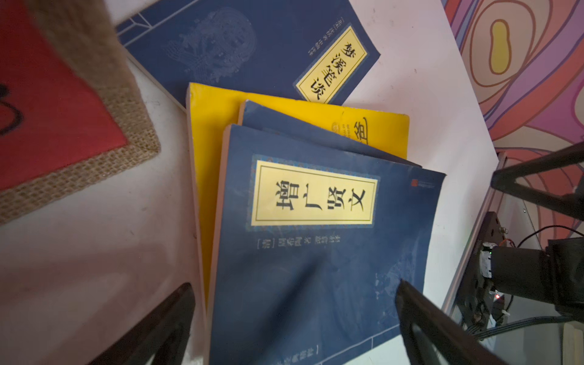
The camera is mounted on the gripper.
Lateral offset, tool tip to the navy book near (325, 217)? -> From here, 2.1 centimeters to the right.
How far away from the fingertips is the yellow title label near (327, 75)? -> I estimate 16.9 centimeters.
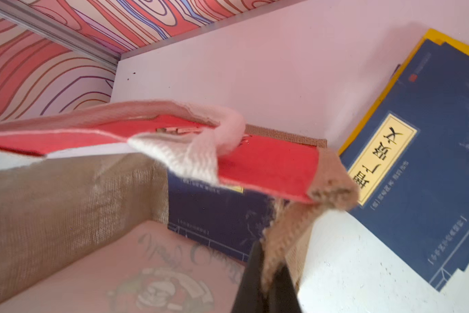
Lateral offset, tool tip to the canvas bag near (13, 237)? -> From here, 24.9 centimeters to the left.
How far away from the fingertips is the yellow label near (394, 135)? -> I estimate 20.7 centimeters.
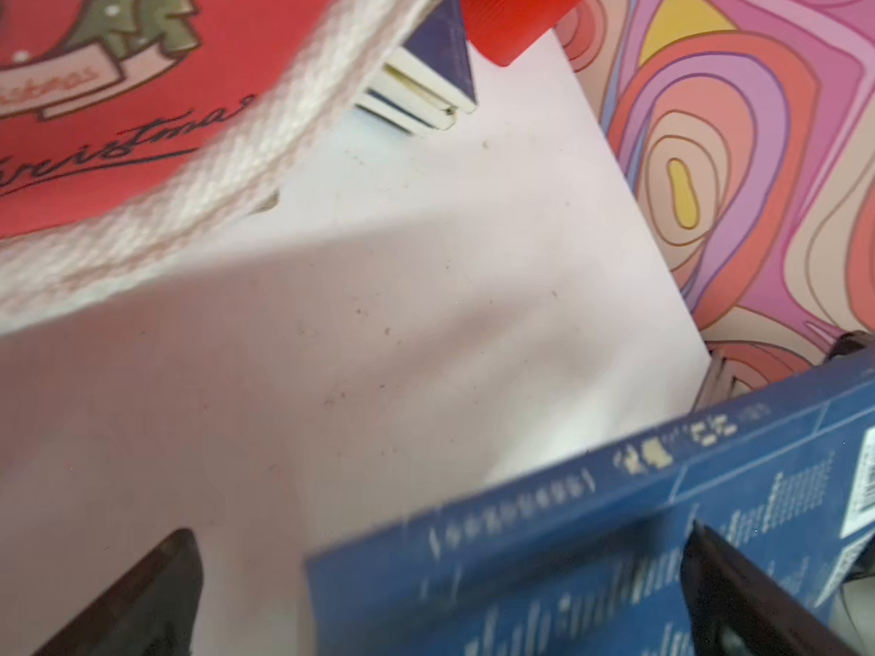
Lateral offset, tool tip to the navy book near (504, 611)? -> From here, 1.2 centimeters to the right.
